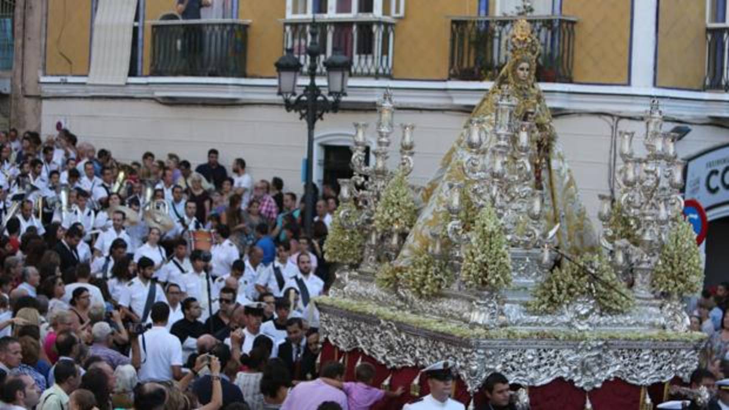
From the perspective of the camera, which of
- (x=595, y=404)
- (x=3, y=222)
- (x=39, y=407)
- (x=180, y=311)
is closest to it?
(x=39, y=407)

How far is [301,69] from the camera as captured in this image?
25938 millimetres

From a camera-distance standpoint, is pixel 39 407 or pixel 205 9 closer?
pixel 39 407

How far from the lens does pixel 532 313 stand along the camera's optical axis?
14438mm

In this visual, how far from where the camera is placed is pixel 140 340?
15.6 metres

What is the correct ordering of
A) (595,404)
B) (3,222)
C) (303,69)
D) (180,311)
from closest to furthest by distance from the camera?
(595,404), (180,311), (3,222), (303,69)

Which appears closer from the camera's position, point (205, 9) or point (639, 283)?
point (639, 283)

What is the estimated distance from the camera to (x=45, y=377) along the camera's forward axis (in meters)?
13.9

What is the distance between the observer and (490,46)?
25578 millimetres

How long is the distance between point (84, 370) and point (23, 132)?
18.1m

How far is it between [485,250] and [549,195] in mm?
1614

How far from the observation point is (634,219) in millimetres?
15414

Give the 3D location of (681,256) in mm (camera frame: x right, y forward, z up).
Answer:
(2412, 15227, -392)

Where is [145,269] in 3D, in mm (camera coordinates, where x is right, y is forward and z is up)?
(-2008, 18328, -590)

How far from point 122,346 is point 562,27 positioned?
33.3 ft

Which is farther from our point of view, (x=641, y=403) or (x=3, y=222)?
(x=3, y=222)

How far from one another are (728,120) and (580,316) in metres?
11.2

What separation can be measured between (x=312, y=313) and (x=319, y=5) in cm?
973

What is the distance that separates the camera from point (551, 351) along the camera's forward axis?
1441cm

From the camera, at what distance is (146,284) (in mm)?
18422

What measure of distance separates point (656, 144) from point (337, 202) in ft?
30.5

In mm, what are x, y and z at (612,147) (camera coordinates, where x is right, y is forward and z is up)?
(3076, 24812, 719)

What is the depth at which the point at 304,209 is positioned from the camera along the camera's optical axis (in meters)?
24.2
